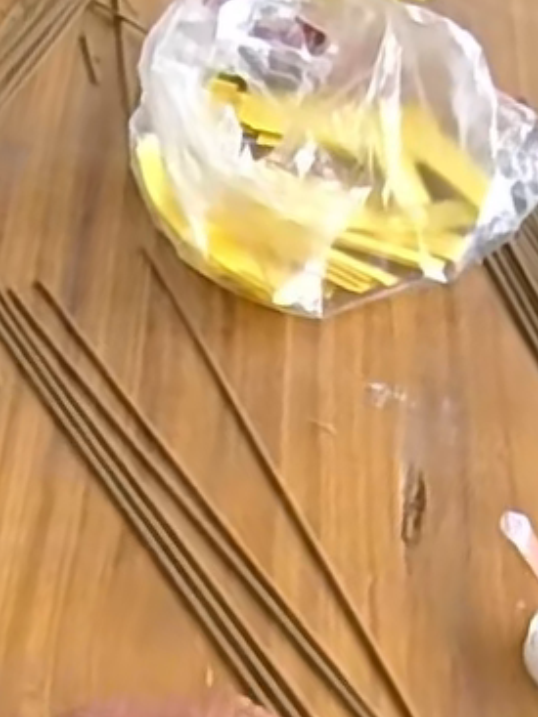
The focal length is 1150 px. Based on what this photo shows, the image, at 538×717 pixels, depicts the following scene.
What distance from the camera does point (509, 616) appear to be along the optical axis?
507mm

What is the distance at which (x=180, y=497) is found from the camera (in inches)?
21.38

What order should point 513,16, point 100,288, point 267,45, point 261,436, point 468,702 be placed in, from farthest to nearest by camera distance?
point 513,16, point 267,45, point 100,288, point 261,436, point 468,702

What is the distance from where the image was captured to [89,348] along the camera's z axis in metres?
0.596

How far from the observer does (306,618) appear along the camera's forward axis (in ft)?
1.663

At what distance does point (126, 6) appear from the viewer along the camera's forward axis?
2.578 ft

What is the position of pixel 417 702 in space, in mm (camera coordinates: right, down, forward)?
(61, 142, 482)

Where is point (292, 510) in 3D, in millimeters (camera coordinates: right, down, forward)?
(11, 71, 540)

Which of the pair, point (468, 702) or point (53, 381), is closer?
point (468, 702)

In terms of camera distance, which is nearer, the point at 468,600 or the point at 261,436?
the point at 468,600

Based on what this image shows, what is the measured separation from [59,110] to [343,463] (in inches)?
12.15

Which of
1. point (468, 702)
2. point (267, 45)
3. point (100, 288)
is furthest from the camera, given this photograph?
point (267, 45)

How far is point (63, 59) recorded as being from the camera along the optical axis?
0.745 meters

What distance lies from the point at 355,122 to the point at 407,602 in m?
0.275

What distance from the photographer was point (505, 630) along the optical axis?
50.3cm

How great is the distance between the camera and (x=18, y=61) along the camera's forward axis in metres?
0.742

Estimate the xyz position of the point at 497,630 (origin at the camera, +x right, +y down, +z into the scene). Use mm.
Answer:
(99, 117, 503)

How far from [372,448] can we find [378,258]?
0.114m

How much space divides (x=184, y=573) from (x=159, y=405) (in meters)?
0.092

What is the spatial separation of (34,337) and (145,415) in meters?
0.078

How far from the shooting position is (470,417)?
0.574 metres

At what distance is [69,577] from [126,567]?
25mm

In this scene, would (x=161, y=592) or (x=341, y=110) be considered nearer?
(x=161, y=592)
